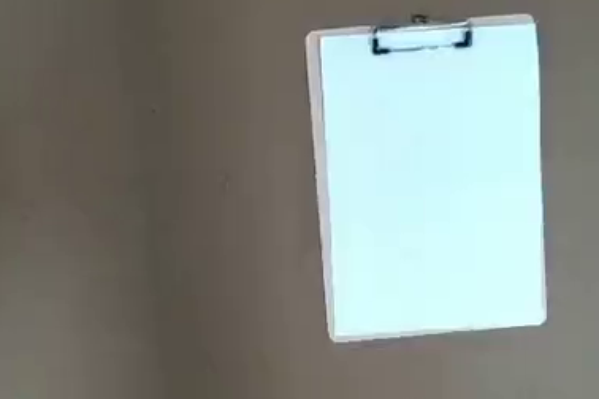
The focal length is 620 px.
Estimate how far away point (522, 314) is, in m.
0.620
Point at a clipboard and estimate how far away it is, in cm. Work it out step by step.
Location: (423, 105)
Edges: (420, 16), (441, 332)
Apparent size = √((441 − 420)² + (332 − 16)²) = 317 px
Real size ≈ 31.6 cm
Distance from the camera = focal length × real size / apparent size = 620 × 31.6 / 317 = 61.8 cm
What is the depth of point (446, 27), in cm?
59.5
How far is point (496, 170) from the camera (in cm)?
60.9
